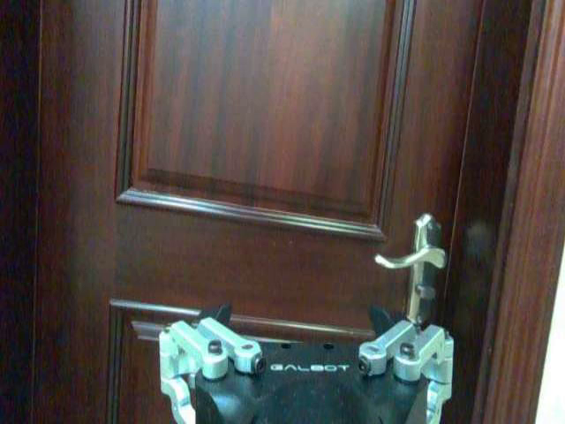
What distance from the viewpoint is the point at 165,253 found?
0.453 meters

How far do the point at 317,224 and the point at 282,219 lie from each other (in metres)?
0.058

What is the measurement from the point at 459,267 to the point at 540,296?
0.101 metres

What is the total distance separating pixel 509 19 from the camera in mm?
410

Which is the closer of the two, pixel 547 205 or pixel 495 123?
pixel 547 205

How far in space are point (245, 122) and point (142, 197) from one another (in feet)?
0.601

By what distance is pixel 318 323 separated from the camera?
0.478m

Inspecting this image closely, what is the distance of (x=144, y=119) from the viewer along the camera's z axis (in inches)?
17.25

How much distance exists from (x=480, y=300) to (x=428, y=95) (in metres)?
0.250

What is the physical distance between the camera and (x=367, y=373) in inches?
4.99

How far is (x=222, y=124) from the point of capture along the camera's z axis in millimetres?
448

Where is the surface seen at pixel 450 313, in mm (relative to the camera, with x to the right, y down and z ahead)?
(265, 121, 465)

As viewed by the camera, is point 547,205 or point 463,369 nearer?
point 547,205

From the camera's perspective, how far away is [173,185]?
448mm

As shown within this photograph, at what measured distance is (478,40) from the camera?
1.506 ft

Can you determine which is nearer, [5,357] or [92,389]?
[5,357]

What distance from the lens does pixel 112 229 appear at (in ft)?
1.456

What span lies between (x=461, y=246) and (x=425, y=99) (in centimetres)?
18.7

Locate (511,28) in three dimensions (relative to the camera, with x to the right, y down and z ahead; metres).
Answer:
(0.317, -0.197, 0.406)

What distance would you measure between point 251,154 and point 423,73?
11.62 inches

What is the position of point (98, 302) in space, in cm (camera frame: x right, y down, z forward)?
(-30.0, 10.5, 45.0)
